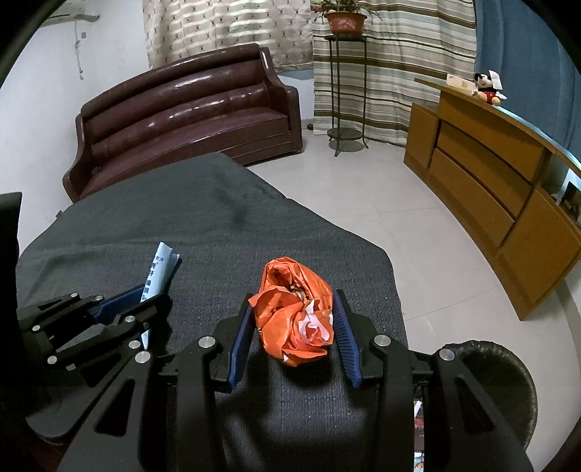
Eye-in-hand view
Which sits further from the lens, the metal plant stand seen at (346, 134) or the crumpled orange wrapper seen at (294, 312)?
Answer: metal plant stand
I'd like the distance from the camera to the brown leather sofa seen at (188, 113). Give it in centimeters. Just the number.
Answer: 143.8
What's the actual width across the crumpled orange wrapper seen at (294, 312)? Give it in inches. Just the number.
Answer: 1.5
